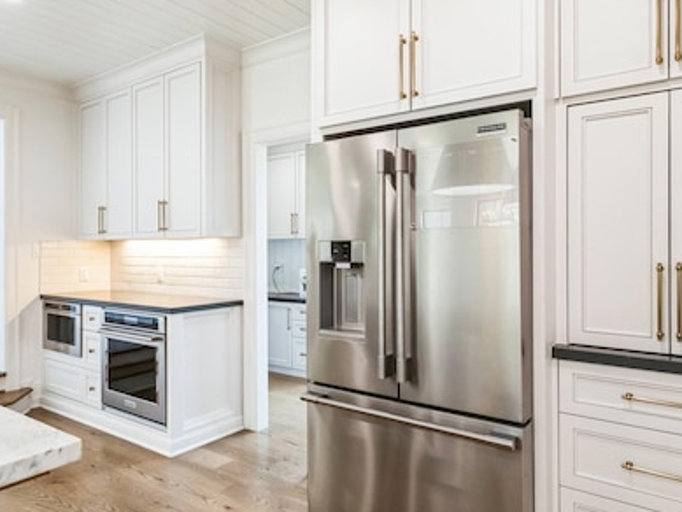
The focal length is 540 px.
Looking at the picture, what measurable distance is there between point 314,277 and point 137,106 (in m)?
2.58

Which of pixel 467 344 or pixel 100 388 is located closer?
pixel 467 344

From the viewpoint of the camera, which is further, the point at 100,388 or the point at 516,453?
the point at 100,388

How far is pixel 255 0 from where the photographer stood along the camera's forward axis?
309 centimetres

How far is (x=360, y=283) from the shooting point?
233 centimetres

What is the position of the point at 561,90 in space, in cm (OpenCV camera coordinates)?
(82, -63, 210)

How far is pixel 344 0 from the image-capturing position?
2.47 m

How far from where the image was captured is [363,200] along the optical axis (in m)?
2.24

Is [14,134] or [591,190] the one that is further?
[14,134]

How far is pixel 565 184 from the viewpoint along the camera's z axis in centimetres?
212

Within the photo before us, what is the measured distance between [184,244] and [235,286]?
66 cm

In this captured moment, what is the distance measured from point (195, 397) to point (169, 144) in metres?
1.82

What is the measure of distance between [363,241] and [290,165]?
3.42 m

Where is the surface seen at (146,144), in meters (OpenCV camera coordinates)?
(-1.50, -0.86, 4.02)

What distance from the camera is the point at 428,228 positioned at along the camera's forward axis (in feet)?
6.92

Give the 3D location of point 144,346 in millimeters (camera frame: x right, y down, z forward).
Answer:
(-1324, 603, 3520)

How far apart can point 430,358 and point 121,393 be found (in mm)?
2545

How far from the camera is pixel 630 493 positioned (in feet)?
6.49

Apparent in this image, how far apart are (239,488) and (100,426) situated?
4.88ft

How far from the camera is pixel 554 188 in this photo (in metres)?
2.12

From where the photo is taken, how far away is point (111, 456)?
3.40 m
